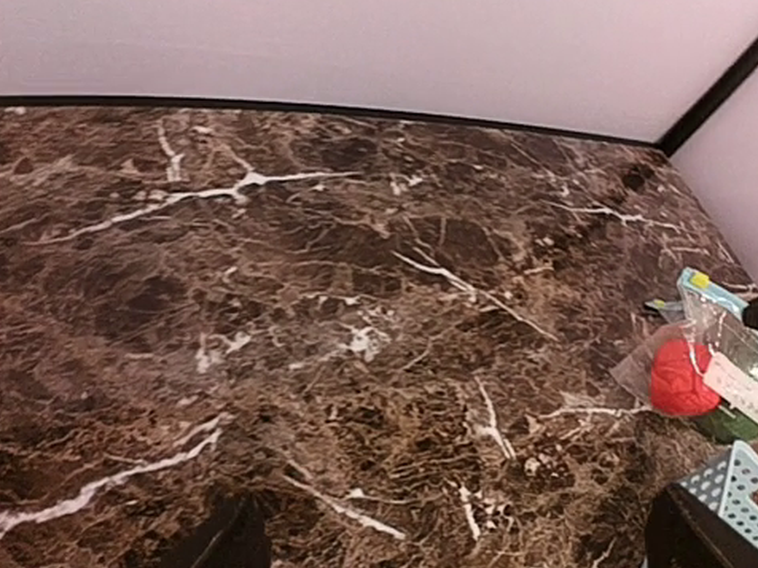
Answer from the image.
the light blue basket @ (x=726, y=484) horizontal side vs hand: Right.
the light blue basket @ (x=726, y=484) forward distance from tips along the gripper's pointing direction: 7.2 in.
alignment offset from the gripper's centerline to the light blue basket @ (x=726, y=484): Right: 8.4 in, down: 9.2 in.
